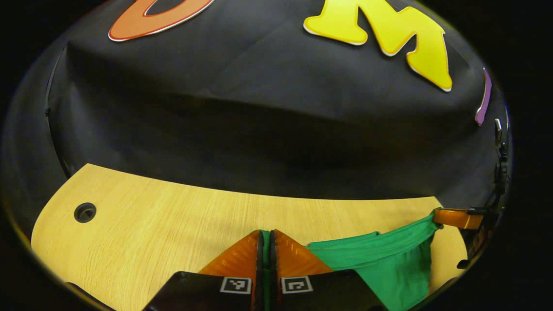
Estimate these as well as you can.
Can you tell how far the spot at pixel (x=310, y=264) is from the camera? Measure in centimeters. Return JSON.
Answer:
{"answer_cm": 7.9}
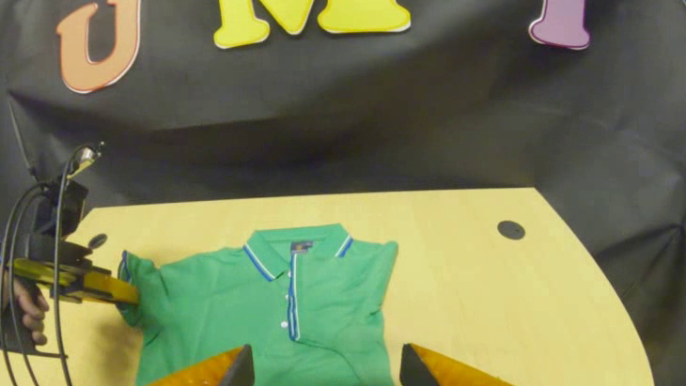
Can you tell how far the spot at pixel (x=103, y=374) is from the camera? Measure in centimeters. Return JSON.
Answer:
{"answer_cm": 23.5}
